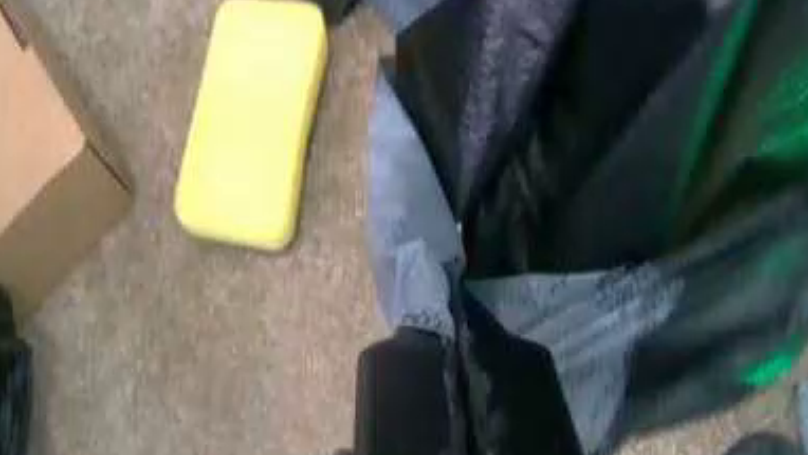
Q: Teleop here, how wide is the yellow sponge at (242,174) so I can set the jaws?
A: 6.8 cm
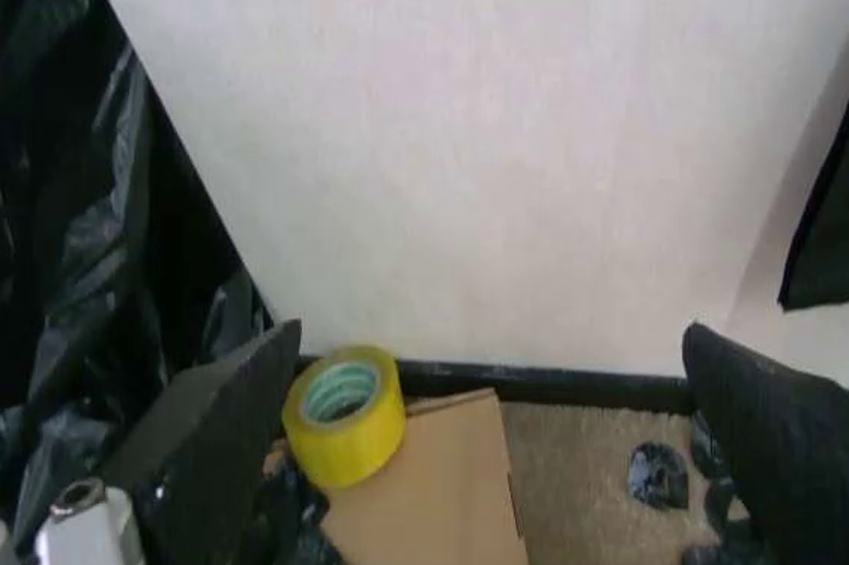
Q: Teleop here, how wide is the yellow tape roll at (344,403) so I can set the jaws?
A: 11.4 cm
